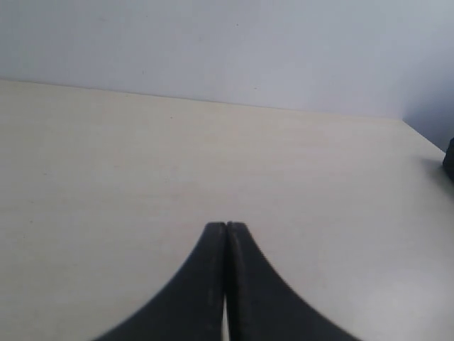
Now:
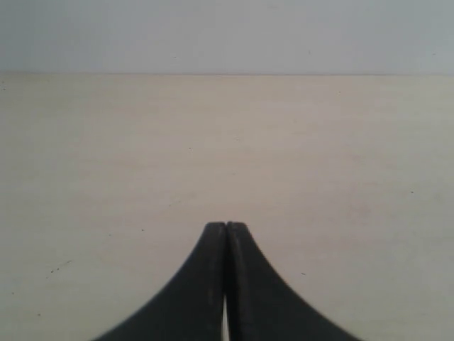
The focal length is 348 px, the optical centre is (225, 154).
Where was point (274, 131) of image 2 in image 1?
[92, 162]
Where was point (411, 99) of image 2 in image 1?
[232, 129]
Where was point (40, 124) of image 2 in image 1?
out of view
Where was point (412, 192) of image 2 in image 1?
hidden
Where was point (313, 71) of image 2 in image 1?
[146, 90]
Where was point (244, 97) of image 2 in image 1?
[62, 116]
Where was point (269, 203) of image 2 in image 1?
[69, 259]
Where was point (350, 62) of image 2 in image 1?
[182, 86]
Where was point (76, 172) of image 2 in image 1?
out of view
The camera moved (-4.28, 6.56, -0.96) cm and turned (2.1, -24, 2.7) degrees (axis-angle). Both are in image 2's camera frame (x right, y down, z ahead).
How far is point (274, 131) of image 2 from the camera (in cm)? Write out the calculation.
In image 1: (92, 162)
Lens distortion: small
Corrected for the turn = (92, 162) rotated by (-2.1, 24, -2.7) degrees = (244, 177)
Disparity in y = 177 - 131 = 46 px
Pixels from centre = 177 - 154 = 23 px
Depth = (focal length * move down - pixels from centre * move ahead) / disparity = (348 * 6.56 - 23 * (-0.96)) / 46 = (2282.88 - (-22.08)) / 46 = 2304.96 / 46 = 50.1 cm
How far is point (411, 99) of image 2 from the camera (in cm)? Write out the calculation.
In image 1: (232, 129)
Lens distortion: small
Corrected for the turn = (232, 129) rotated by (-2.1, 24, -2.7) degrees = (387, 136)
Disparity in y = 136 - 99 = 37 px
Pixels from centre = 136 - 154 = -18 px
Depth = (focal length * move down - pixels from centre * move ahead) / disparity = (348 * 6.56 - (-18) * (-0.96)) / 37 = (2282.88 - 17.28) / 37 = 2265.6 / 37 = 61.2 cm
